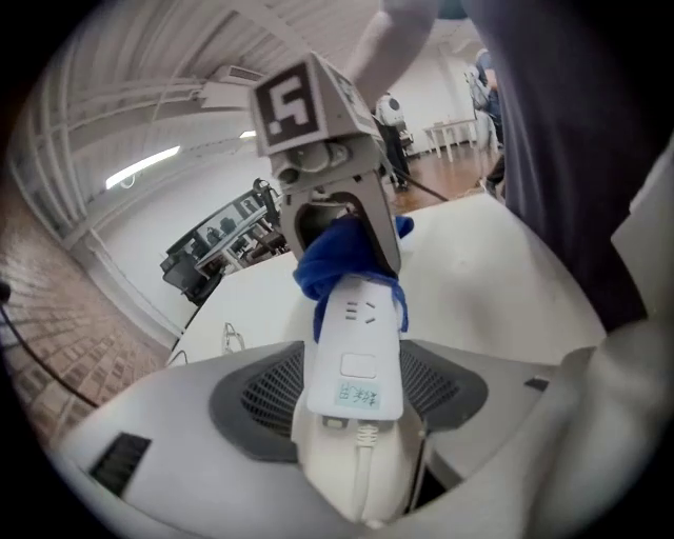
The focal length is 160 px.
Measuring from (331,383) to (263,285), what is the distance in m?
0.298

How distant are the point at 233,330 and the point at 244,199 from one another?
4.843 metres

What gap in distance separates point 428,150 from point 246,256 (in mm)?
5472

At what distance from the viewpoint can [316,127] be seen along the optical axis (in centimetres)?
8.5

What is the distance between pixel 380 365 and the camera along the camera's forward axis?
0.090m

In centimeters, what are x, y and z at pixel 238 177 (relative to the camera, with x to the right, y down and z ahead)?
(-305.8, -236.0, 350.6)

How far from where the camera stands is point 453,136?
132.32 inches

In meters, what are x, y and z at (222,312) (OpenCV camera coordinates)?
(-0.309, 0.119, 0.315)

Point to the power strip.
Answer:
[356,357]

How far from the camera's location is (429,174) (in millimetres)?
2628

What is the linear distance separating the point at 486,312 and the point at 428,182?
2883mm

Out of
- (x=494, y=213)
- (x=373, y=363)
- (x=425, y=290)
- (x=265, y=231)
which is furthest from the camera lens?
(x=265, y=231)

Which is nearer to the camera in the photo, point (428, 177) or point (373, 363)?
point (373, 363)

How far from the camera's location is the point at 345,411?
0.066m

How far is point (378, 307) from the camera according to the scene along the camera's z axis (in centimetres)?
11.4

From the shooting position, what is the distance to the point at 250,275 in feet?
1.326

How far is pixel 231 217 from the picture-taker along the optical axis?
11.426 ft

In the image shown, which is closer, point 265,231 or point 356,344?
point 356,344
